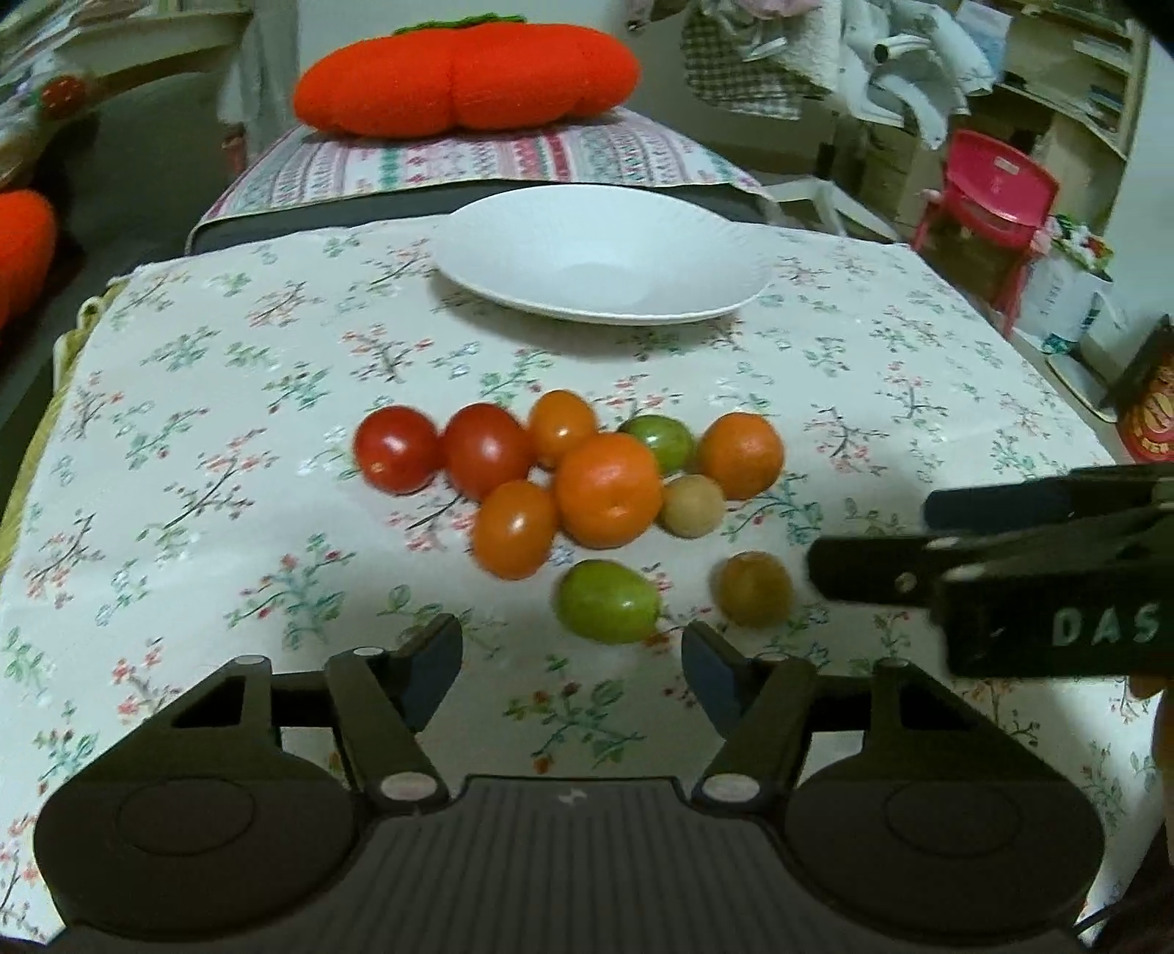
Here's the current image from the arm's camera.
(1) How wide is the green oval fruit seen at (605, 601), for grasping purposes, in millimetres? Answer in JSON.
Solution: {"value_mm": 35}
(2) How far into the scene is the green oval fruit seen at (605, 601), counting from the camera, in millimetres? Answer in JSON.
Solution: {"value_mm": 174}
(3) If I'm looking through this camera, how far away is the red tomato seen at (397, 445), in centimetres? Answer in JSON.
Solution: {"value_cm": 20.7}
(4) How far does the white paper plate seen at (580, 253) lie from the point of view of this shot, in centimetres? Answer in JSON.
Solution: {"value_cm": 36.1}
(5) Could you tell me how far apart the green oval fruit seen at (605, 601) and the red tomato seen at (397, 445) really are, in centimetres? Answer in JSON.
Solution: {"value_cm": 10.1}
